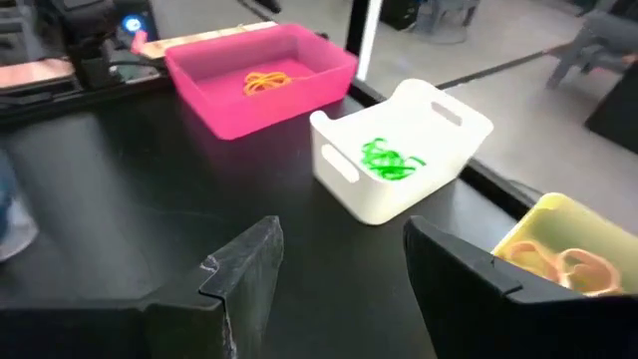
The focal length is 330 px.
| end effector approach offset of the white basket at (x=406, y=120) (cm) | 37.8 |
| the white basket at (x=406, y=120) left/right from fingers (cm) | 11.8 right |
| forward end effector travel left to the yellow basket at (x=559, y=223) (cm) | 20.9 |
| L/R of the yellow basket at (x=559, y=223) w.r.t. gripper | right |
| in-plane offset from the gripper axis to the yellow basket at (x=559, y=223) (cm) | 24.8 right and 11.1 down |
